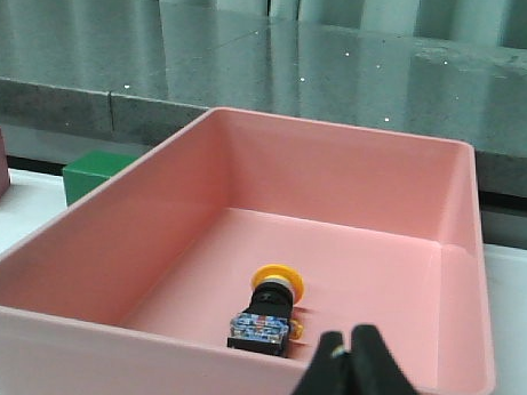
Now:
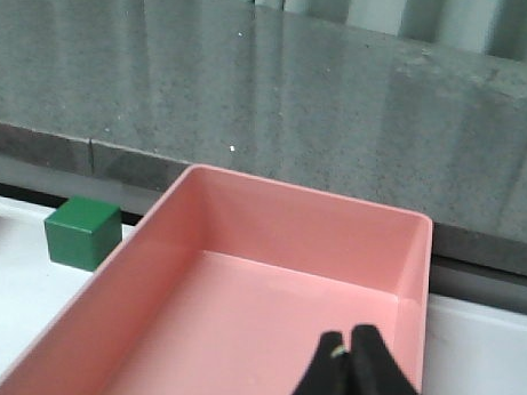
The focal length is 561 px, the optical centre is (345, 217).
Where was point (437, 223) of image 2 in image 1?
[478, 151]
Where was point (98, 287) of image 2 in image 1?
[117, 190]
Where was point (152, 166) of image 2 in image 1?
[173, 117]
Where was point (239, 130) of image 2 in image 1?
[260, 89]
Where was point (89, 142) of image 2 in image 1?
[109, 94]
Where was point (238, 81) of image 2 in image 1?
[257, 60]
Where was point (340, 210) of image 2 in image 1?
[372, 142]
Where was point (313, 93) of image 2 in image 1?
[334, 68]
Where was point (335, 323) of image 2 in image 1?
[375, 263]
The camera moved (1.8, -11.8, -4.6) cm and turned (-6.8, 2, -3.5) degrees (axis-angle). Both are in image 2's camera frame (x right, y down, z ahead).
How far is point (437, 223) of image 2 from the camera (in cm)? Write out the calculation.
Match in image 1: (478, 151)
Lens distortion: small
Corrected for the turn = (478, 151) rotated by (6.8, -2, 3.5) degrees = (466, 91)
Parallax in y = 91 - 223 = -132 px
Pixels from centre = 91 - 217 = -126 px
Depth = (focal length * move down - pixels from centre * move ahead) / parallax = (561 * (-11.8) - (-126) * (-4.6)) / (-132) = (-6619.8 - 579.6) / (-132) = -7199.4 / (-132) = 54.5 cm
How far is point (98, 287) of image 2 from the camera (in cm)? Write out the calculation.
Match in image 1: (117, 190)
Lens distortion: small
Corrected for the turn = (117, 190) rotated by (6.8, -2, 3.5) degrees = (95, 107)
Parallax in y = 107 - 287 = -180 px
Pixels from centre = 107 - 217 = -110 px
Depth = (focal length * move down - pixels from centre * move ahead) / parallax = (561 * (-11.8) - (-110) * (-4.6)) / (-180) = (-6619.8 - 506) / (-180) = -7125.8 / (-180) = 39.6 cm
